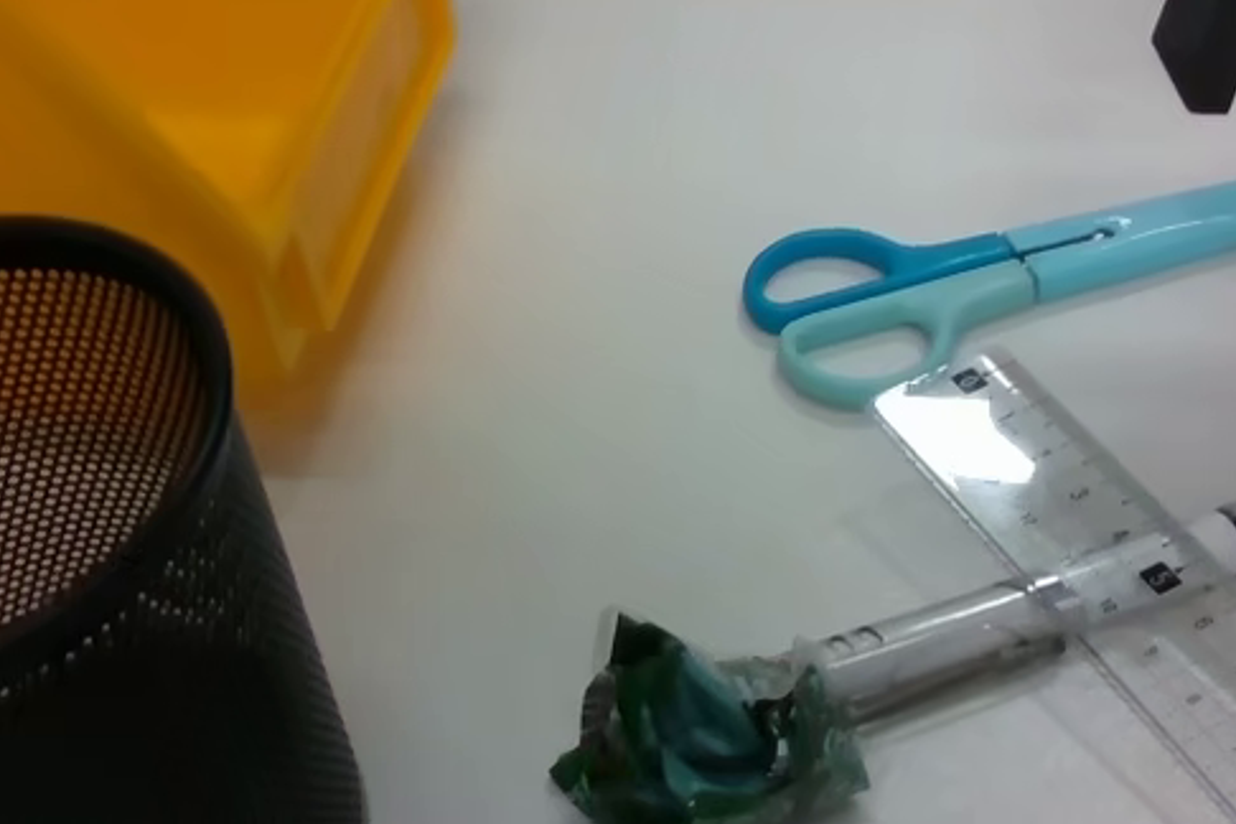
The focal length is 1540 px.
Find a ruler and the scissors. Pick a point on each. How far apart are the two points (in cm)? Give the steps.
Ruler: at (1166, 621), depth: about 26.4 cm
Scissors: at (952, 288), depth: about 32.2 cm
Gap across the image: about 6.5 cm
Depth gap = 32.2 - 26.4 = 5.8 cm
Total distance = sqrt(gap across the image^2 + depth gap^2) = sqrt(6.5^2 + 5.8^2) = 8.7 cm
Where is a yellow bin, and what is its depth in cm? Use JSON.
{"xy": [181, 47], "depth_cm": 39.5}
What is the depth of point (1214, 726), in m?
0.250
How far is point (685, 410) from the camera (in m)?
0.318
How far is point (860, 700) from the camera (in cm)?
25.9
